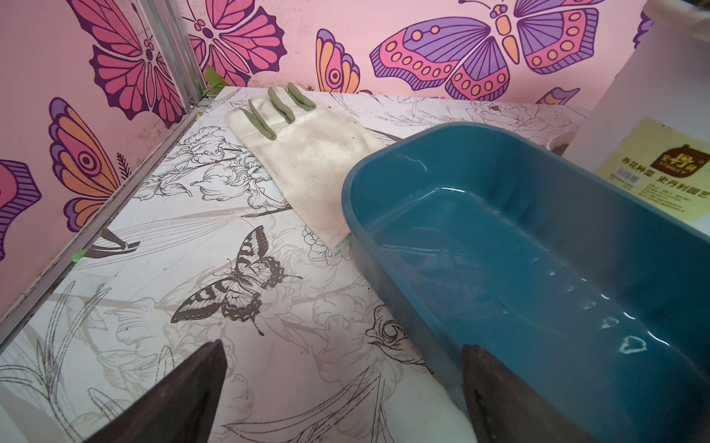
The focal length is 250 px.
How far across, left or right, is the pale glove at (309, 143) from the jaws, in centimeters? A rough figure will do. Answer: Left by 4 cm
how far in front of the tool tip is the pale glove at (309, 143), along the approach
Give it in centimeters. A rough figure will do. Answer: 23 cm
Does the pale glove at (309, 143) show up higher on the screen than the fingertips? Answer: Yes
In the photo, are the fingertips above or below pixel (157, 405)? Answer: Above
